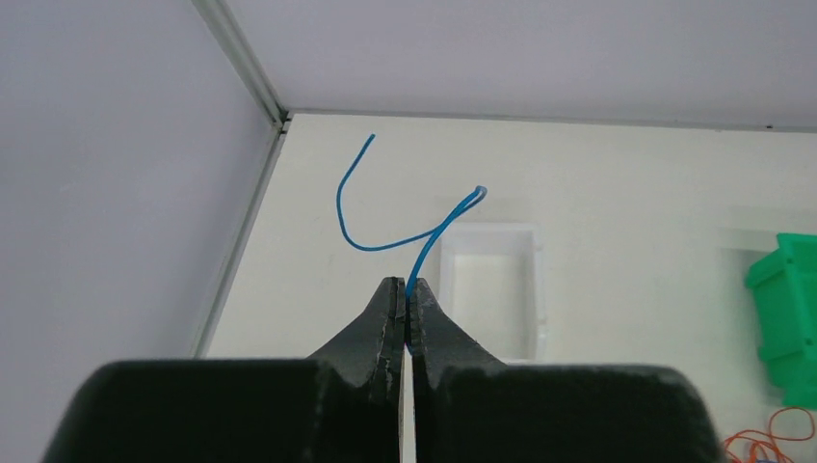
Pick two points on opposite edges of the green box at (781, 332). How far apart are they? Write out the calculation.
Actual size ≈ 16.7 cm
Opposite edges: (781, 233), (781, 387)
Size in the image = 387 - 233 = 154 px
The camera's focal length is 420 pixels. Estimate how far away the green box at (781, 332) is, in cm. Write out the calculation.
Depth = focal length * actual size / size in the image = 420 * 16.7 / 154 = 45.5 cm
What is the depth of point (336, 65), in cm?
67.5
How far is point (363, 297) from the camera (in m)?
0.59
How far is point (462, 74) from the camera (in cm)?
65.1
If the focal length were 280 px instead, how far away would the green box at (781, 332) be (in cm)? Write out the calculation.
Depth = focal length * actual size / size in the image = 280 * 16.7 / 154 = 30.4 cm
